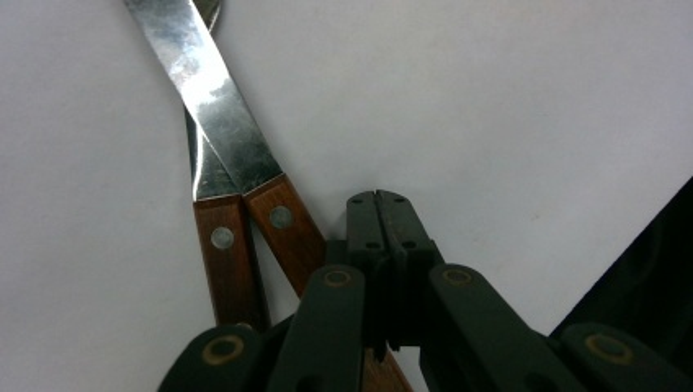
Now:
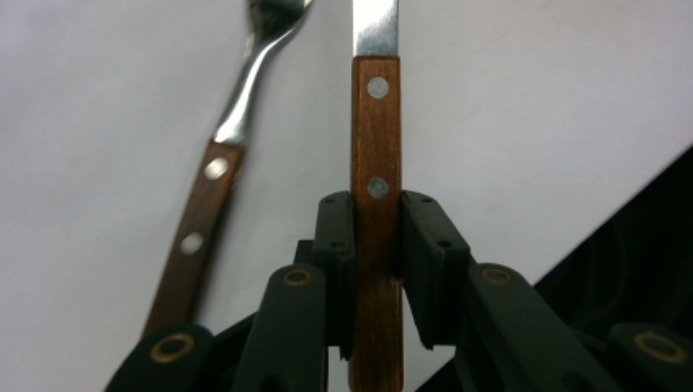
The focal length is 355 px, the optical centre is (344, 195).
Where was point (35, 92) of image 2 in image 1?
out of view
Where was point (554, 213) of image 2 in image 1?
[610, 207]
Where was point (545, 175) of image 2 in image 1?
[598, 164]
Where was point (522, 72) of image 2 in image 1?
[565, 35]
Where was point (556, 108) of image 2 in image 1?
[609, 76]
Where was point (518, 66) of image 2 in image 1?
[560, 26]
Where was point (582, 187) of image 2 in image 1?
[642, 170]
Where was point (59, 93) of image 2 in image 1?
out of view
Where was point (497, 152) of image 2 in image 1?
[541, 145]
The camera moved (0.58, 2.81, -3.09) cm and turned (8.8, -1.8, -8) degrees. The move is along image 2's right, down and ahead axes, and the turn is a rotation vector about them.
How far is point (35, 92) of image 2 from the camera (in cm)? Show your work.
In image 1: out of view, so can't triangulate
Estimated depth ≈ 12.4 cm
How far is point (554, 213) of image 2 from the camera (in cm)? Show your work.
In image 1: (610, 207)
Lens distortion: small
Corrected for the turn = (610, 207) rotated by (-8.8, 1.8, 8) degrees = (627, 303)
Parallax in y = 303 - 213 = 90 px
Pixels from centre = 303 - 195 = 108 px
Depth = (focal length * move down - pixels from centre * move ahead) / parallax = (355 * 2.81 - 108 * (-3.09)) / 90 = (997.55 - (-333.72)) / 90 = 1331.27 / 90 = 14.8 cm
